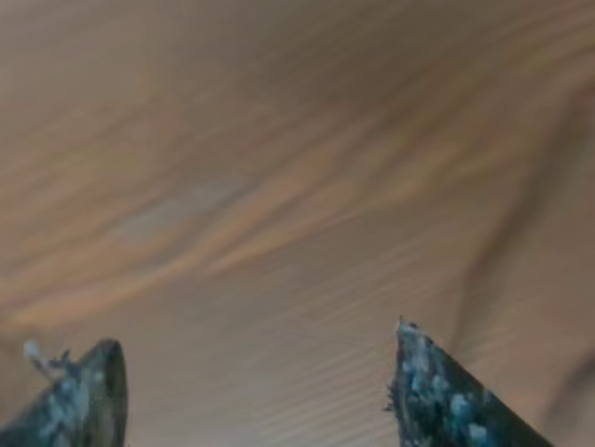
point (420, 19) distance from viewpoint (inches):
14.3
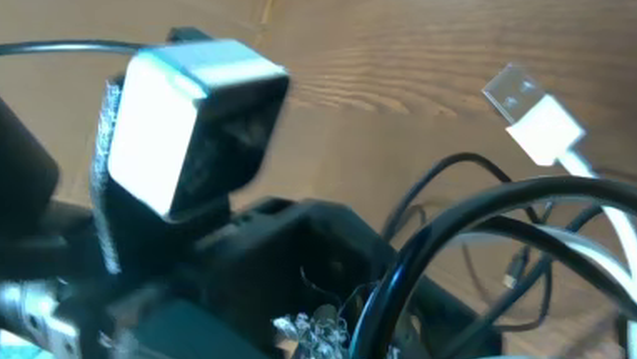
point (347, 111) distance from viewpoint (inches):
25.4
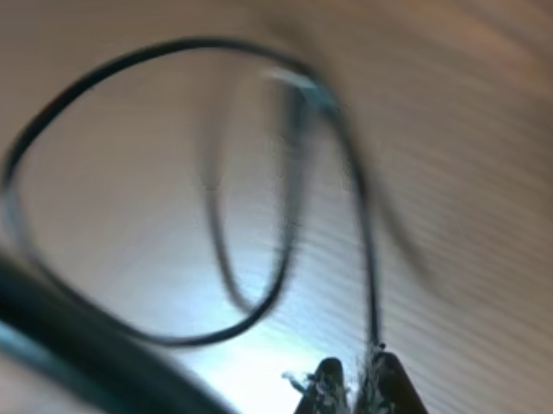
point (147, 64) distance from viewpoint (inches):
9.3
